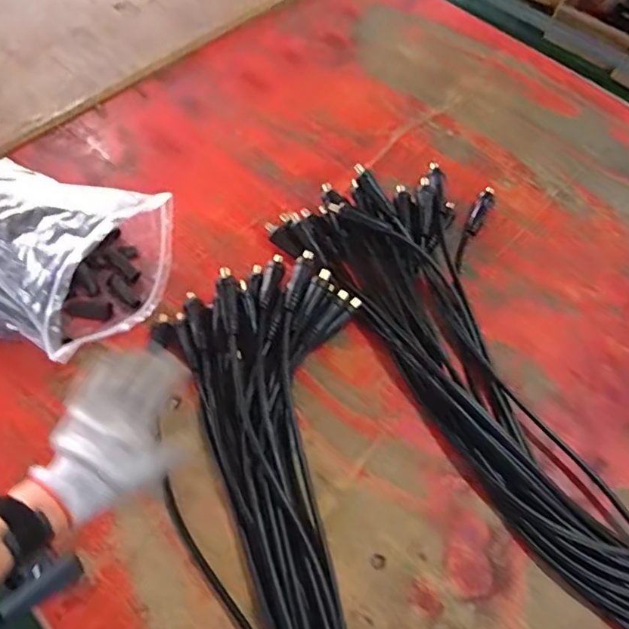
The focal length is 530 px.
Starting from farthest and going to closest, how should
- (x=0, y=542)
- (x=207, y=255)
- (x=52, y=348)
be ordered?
1. (x=207, y=255)
2. (x=52, y=348)
3. (x=0, y=542)

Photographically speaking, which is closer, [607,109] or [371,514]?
[371,514]

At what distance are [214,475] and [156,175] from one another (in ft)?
1.696

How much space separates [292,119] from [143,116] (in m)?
0.271

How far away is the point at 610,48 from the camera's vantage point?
2.219 m

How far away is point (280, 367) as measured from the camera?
0.681 m

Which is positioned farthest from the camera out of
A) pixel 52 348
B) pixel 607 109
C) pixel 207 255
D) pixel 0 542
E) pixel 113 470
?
pixel 607 109

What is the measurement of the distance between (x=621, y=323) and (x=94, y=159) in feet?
2.880

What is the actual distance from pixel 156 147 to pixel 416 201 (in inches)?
18.17

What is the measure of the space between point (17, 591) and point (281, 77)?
0.910 meters

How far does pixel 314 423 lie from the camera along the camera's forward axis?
26.87 inches

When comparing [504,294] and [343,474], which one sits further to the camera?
[504,294]

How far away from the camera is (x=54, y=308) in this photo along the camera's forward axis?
1.946 ft

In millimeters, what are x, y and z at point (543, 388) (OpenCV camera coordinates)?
(309, 99, 721)

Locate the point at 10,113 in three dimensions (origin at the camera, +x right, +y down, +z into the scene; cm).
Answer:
(-53.0, -35.2, 90.8)

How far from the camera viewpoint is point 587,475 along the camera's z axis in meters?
0.655

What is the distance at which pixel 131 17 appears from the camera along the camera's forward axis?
3.525 ft

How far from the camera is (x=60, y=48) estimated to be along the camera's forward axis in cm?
100.7

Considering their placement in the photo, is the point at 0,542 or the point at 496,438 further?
the point at 496,438

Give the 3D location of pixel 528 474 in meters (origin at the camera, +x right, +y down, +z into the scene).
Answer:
(0.260, 0.195, 0.652)

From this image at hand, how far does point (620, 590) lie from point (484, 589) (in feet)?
0.505

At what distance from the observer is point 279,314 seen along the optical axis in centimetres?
70.1

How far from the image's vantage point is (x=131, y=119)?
940 millimetres
